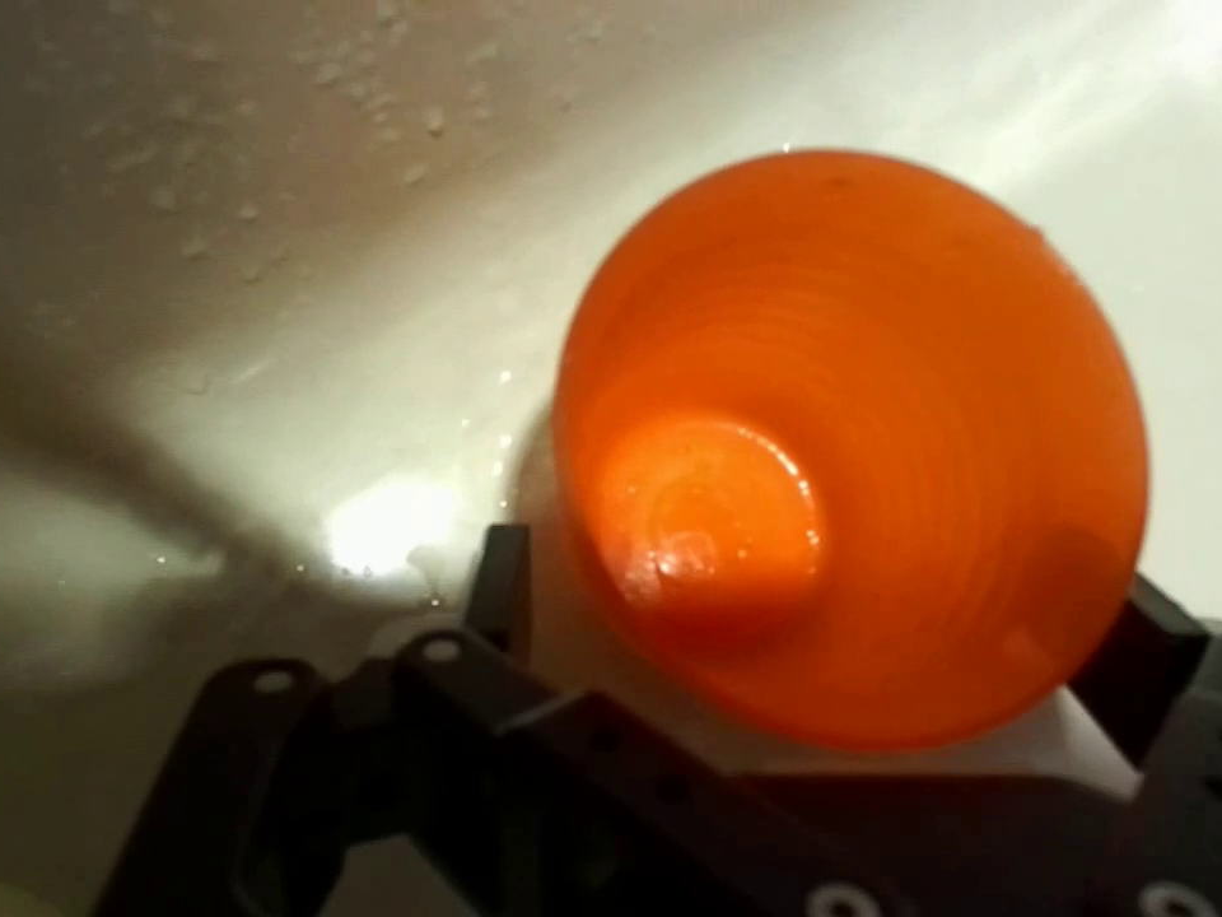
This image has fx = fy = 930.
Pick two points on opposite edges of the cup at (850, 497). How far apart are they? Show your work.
True size ≈ 7.6 cm
Edge pixels: (850, 153), (850, 750)
Size in the image = 750 - 153 = 597 px
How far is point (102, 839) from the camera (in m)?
0.162
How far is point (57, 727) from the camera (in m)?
0.166
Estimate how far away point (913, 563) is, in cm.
16.4
